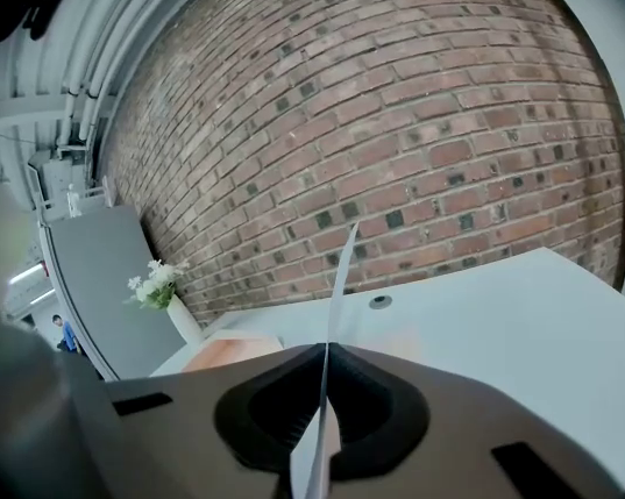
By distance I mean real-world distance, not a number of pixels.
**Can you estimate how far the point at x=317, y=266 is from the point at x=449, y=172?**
17.5 inches

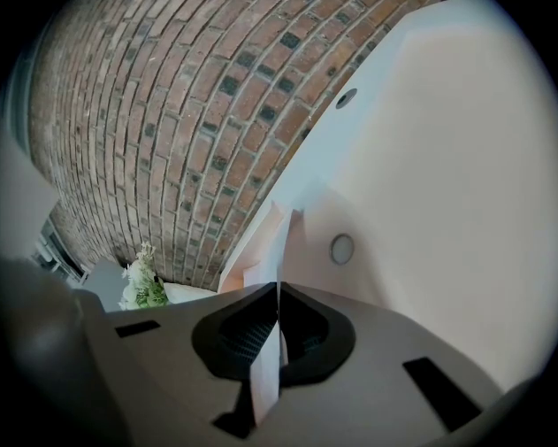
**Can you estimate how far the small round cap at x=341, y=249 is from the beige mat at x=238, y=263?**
6.1 inches

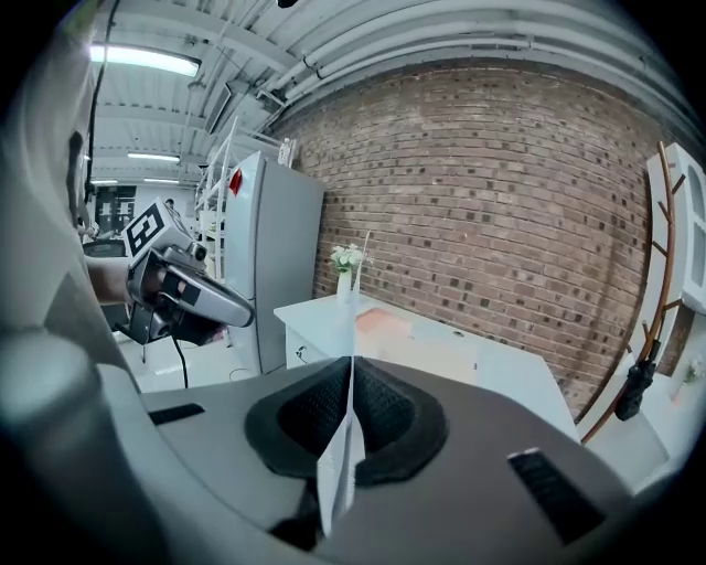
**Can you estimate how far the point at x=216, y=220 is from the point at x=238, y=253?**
18.9 inches

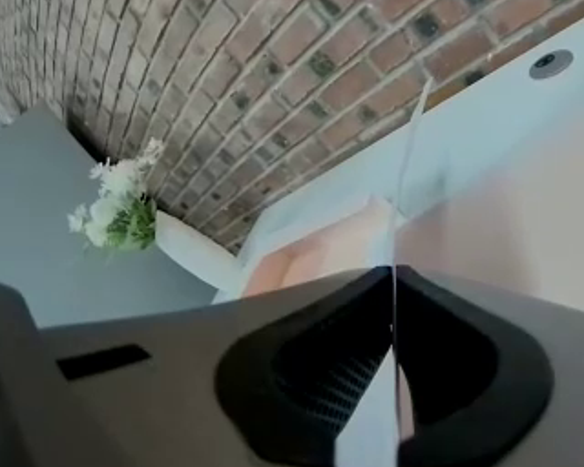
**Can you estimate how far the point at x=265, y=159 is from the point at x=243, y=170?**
3.4 inches

